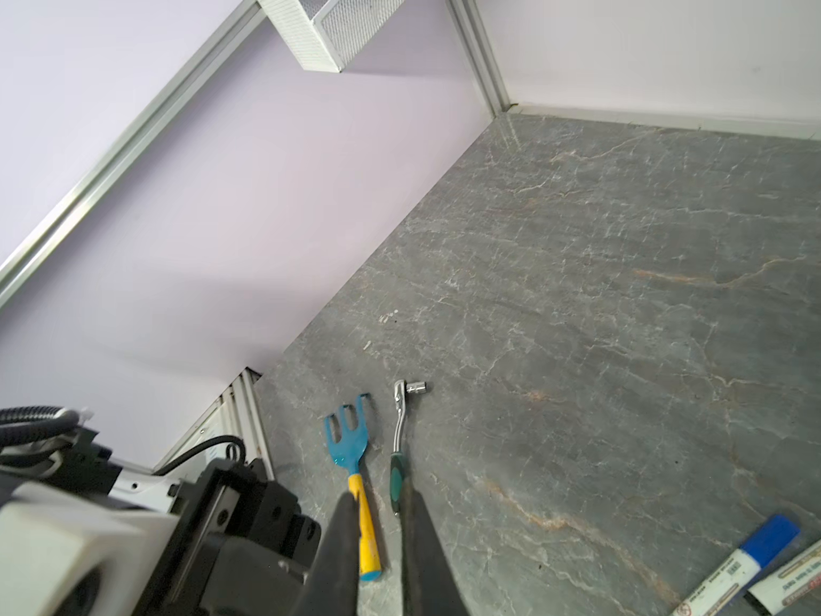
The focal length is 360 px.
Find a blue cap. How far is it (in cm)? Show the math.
Pixel: (779, 530)
Endpoints: (752, 557), (790, 520)
Size in the image = sqrt((790 - 752)^2 + (557 - 520)^2) = 53 px
True size ≈ 3.5 cm
Distance = focal length * true size / size in the image = 360 * 3.5 / 53 = 23.8 cm
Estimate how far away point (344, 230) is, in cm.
70.4
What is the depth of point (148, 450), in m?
0.722
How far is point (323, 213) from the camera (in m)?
0.672
